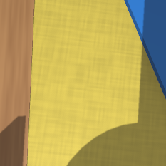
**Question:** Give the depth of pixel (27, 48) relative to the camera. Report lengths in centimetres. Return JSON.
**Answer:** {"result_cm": 16.2}

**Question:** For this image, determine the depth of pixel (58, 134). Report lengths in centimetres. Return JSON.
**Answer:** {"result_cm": 14.8}

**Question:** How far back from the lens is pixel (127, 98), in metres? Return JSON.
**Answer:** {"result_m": 0.152}

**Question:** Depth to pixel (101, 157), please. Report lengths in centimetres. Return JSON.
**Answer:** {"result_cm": 14.4}

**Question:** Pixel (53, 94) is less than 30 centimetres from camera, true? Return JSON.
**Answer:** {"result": true}

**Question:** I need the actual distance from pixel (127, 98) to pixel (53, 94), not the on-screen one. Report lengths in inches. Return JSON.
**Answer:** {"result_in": 1.5}

